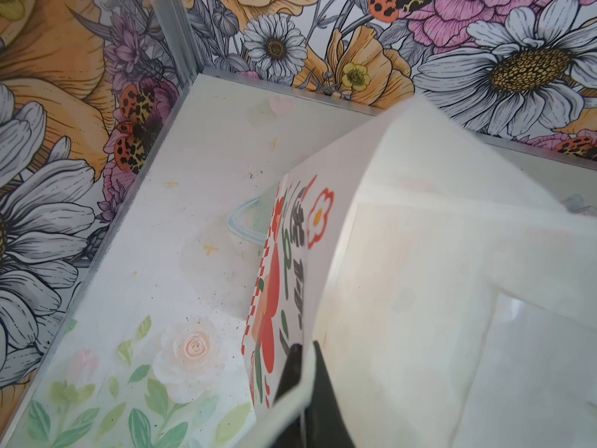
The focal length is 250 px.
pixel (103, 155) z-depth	16.3 inches
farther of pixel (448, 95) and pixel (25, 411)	pixel (448, 95)
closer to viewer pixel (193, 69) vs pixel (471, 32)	pixel (471, 32)
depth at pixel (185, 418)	13.4 inches
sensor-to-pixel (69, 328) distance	14.5 inches
